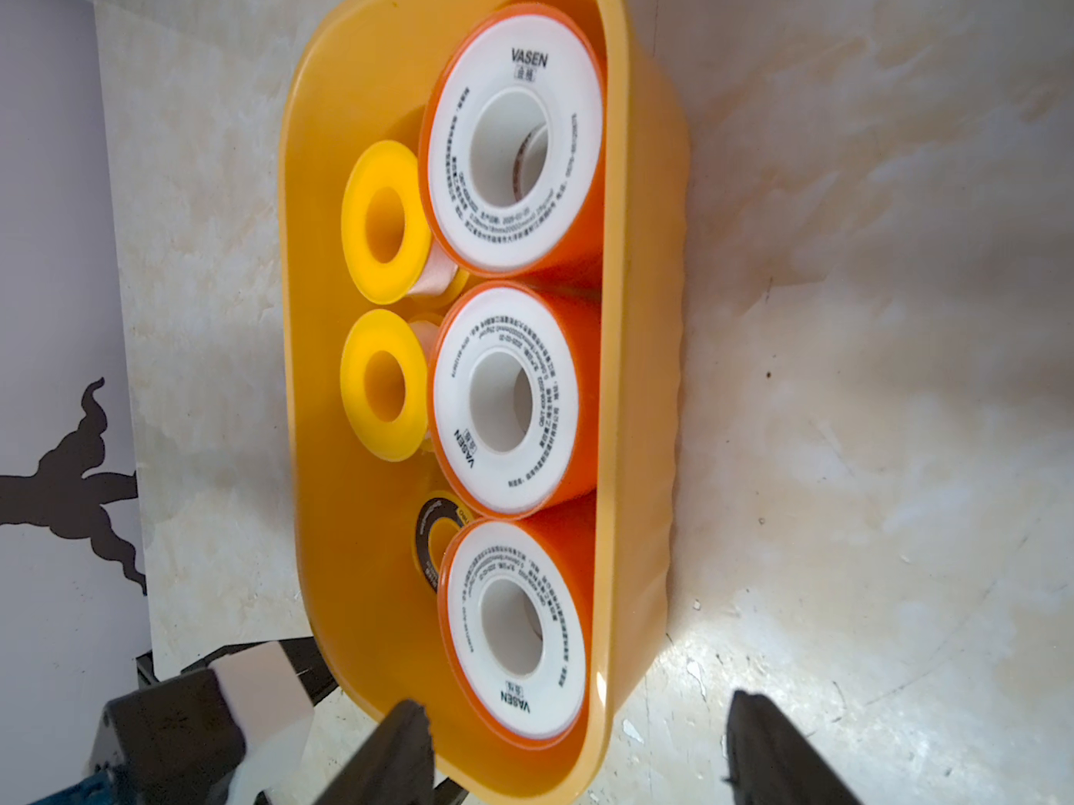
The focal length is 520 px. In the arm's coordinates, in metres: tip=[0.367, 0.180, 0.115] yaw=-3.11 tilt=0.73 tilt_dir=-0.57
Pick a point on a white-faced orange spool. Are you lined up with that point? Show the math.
White-faced orange spool: at (513, 369)
Spot straight below the gripper: (761, 574)
Error right in the image ≈ -0.073 m
Error up in the image ≈ 0.065 m
Image right, in the arm's axes = (cos(yaw), sin(yaw)) = (cos(-3.11), sin(-3.11)) = (-1.000, -0.032)
Image up, in the arm's axes = (-sin(yaw), cos(yaw)) = (0.032, -1.000)
Move = error right × image right + error up × image up = -0.073 × (-1.000, -0.032) + 0.065 × (0.032, -1.000) = (0.075, -0.063) m
Target = tip + move = (0.367, 0.180) + (0.075, -0.063) = (0.442, 0.117) m
Length of the move = √(0.075² + (-0.063)²) = 0.098 m
Lined up (within 0.02 m)? 0.098 ≥ 0.02, so no
